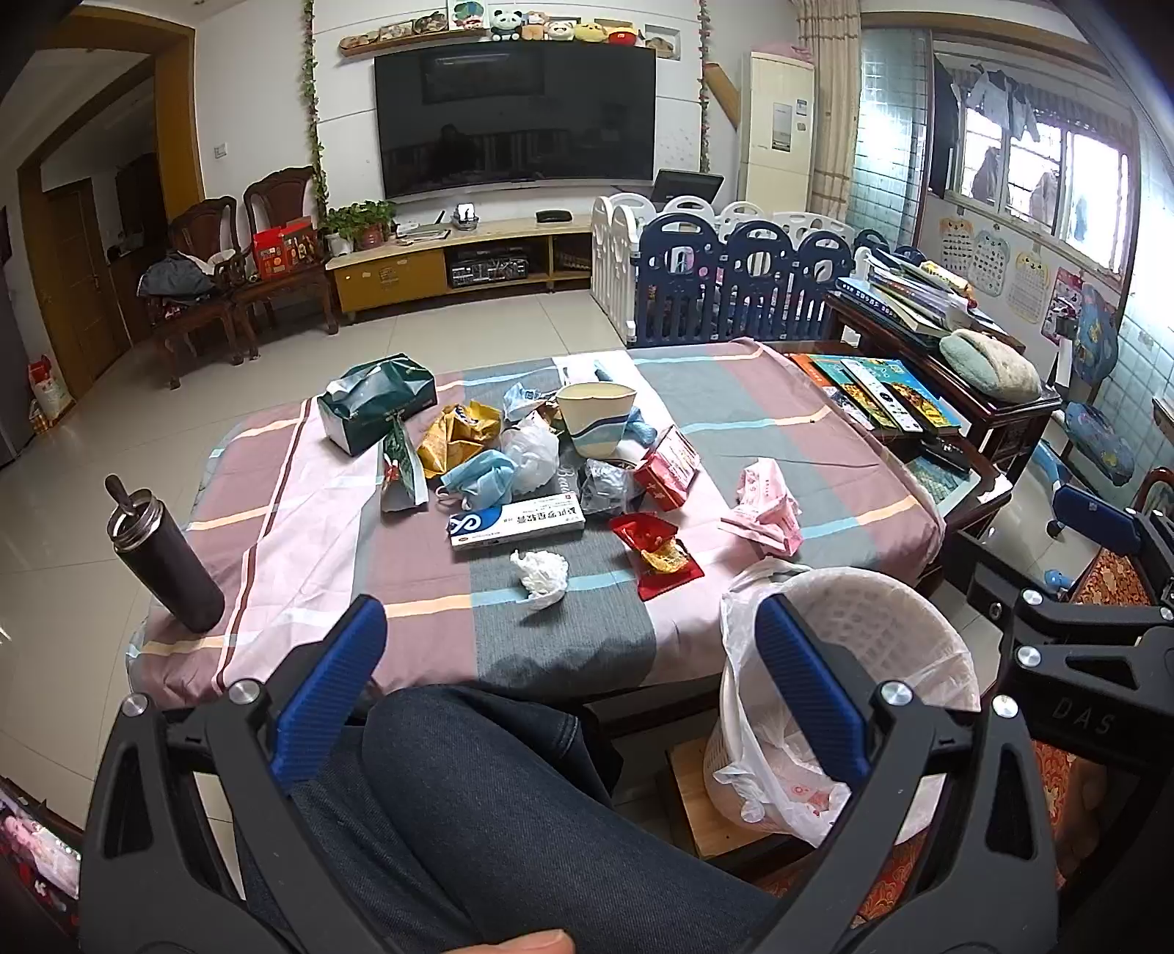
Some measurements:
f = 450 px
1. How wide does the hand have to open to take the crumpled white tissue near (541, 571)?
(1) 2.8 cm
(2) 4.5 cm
2
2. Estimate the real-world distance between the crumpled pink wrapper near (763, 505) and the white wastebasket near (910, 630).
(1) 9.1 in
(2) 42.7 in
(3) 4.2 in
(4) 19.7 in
1
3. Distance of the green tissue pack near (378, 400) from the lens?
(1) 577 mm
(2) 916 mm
1
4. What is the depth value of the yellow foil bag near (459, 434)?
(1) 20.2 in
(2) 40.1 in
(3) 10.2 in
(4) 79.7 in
1
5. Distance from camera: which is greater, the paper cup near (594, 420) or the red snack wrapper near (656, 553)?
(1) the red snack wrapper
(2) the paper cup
2
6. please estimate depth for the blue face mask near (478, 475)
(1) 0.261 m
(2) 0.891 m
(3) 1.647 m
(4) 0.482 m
4
